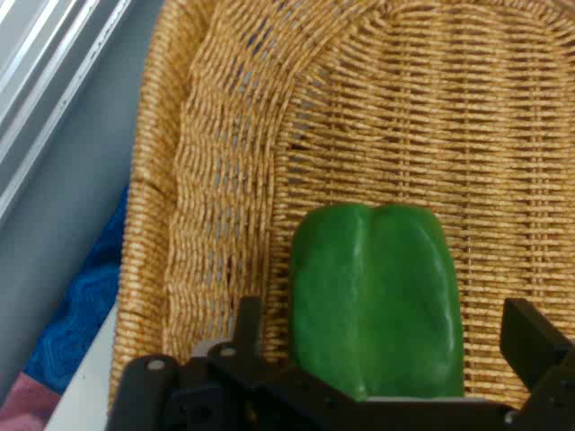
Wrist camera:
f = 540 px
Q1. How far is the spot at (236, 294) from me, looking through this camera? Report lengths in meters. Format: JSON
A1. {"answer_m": 0.236}

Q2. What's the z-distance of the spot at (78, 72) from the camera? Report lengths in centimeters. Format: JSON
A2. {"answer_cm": 40.5}

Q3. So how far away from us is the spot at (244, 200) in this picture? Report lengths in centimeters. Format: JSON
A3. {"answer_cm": 24.6}

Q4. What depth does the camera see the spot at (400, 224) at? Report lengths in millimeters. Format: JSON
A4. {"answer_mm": 201}

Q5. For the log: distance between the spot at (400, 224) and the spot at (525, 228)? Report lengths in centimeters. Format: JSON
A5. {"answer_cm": 8.0}

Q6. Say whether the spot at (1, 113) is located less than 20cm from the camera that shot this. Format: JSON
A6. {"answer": false}

